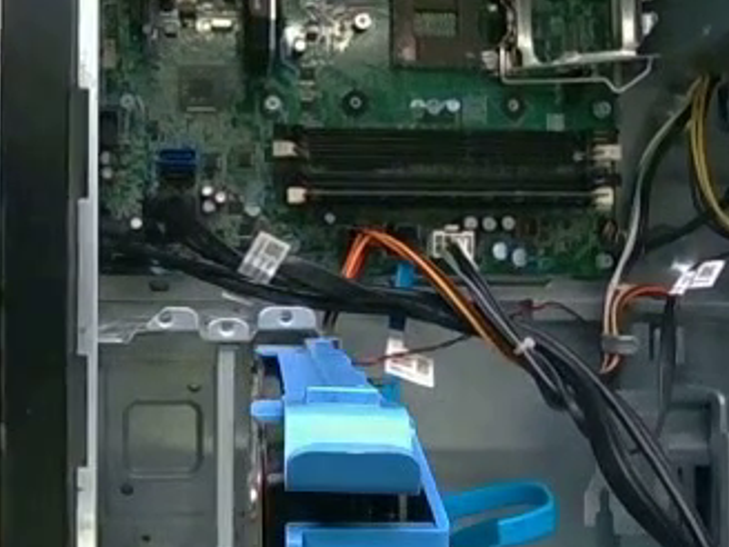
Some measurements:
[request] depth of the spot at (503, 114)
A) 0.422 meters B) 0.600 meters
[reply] A) 0.422 meters
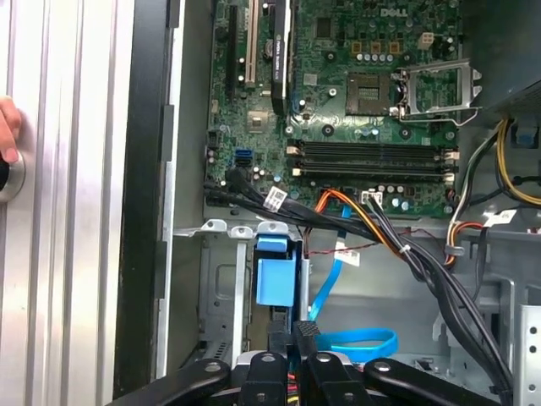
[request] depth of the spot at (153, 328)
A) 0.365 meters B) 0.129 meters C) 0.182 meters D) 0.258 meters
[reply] C) 0.182 meters
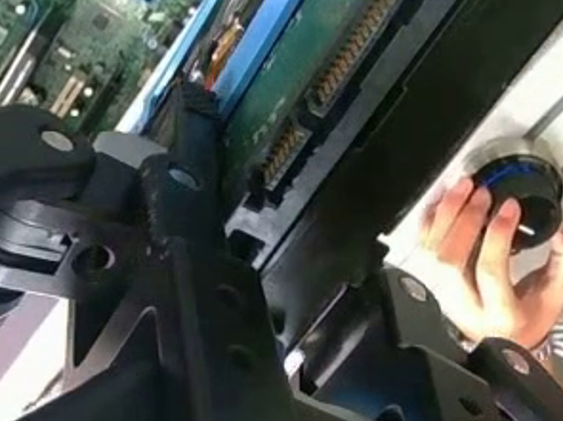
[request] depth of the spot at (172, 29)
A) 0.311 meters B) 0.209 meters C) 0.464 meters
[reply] C) 0.464 meters
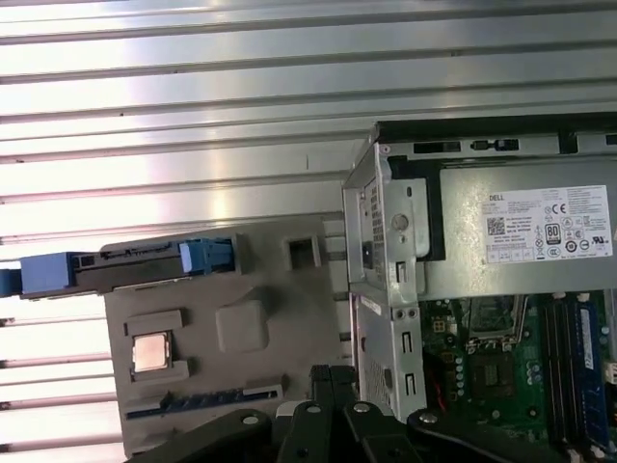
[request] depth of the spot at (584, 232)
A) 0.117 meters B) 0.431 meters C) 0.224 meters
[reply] C) 0.224 meters
